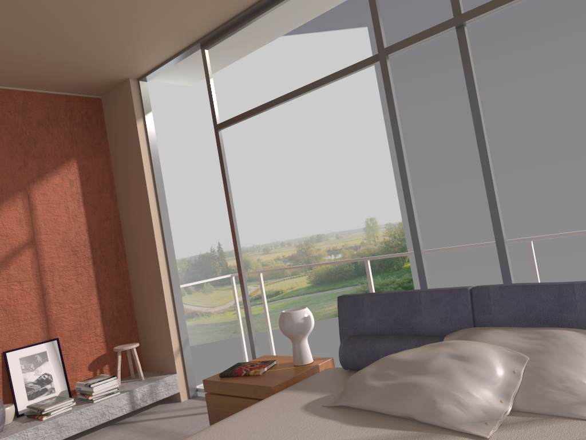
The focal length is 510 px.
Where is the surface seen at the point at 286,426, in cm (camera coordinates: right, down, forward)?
(-3, 87, 214)

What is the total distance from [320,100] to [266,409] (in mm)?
21296

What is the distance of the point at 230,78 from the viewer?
22222 millimetres

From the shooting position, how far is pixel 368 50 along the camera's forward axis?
23.2 meters

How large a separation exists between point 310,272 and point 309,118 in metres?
6.80

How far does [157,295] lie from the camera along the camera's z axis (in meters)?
4.94

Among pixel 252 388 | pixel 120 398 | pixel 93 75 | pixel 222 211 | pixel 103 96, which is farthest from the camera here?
pixel 222 211

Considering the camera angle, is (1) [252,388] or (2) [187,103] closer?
(1) [252,388]

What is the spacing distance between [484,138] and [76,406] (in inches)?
150

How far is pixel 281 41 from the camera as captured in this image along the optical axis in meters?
22.6

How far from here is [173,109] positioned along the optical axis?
21.8 m

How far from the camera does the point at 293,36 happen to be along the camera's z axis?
74.6 ft

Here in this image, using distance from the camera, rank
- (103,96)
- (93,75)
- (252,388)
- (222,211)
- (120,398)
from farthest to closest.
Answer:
(222,211), (103,96), (93,75), (120,398), (252,388)

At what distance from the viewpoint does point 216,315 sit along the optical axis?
21503 mm

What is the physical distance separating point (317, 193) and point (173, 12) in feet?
61.6

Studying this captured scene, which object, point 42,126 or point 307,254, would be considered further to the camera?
point 307,254

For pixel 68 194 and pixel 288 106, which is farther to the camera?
pixel 288 106

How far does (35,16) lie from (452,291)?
3.27m

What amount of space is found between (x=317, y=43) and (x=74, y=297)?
799 inches

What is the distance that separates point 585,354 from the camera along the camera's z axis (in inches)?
75.6

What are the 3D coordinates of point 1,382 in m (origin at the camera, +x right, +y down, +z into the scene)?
(-2.45, 1.36, 4.26)

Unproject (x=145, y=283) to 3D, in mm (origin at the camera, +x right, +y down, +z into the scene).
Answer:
(-1478, 632, 5071)

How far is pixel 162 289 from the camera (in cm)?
487
